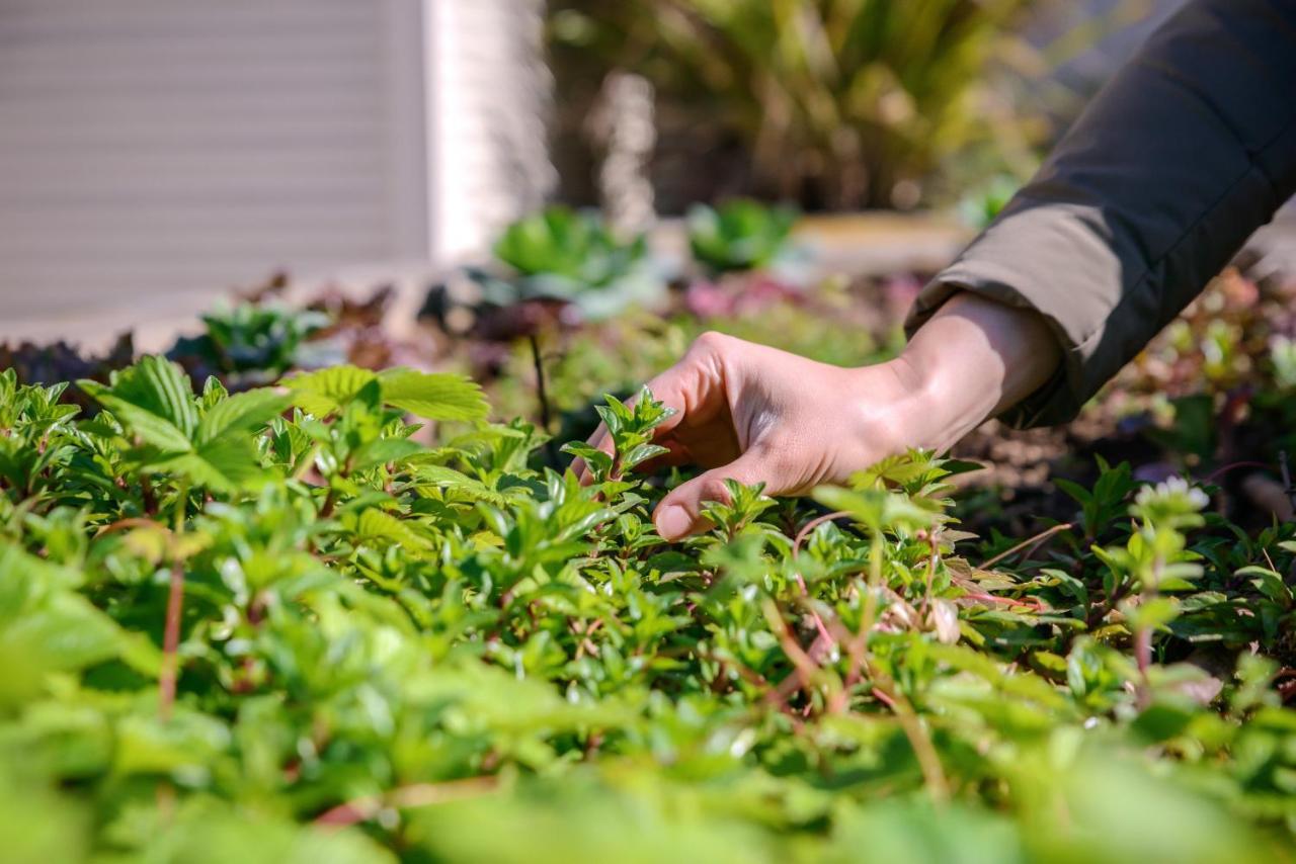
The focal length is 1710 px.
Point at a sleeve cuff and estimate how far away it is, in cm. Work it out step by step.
Location: (999, 290)
Edge pixels: (940, 273), (1079, 408)
Apparent size = sqrt((1079 - 940)^2 + (408 - 273)^2) = 194 px
Physical size ≈ 9.0 cm
Depth = focal length * physical size / apparent size = 1710 * 9.0 / 194 = 79.3 cm
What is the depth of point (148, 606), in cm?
52.3
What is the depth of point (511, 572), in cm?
55.4
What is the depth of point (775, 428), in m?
0.685
